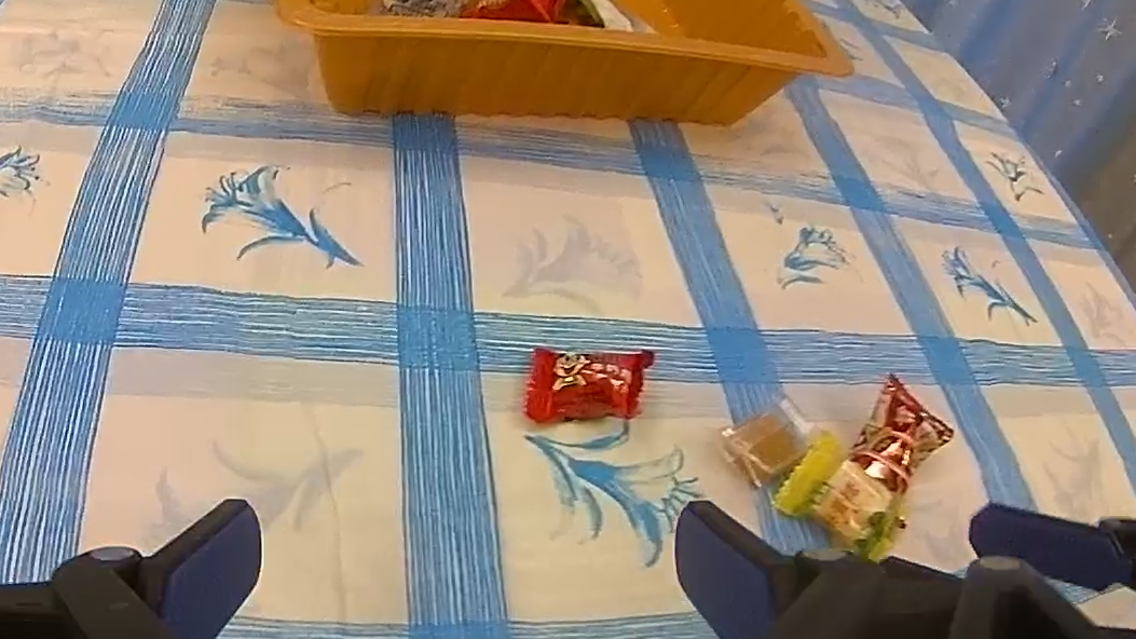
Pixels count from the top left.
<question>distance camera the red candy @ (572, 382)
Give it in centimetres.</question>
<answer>Somewhere near 25.1 centimetres.</answer>
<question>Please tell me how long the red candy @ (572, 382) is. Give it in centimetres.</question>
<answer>around 3.6 centimetres</answer>
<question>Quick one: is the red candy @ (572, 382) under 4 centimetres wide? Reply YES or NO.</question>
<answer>YES.</answer>
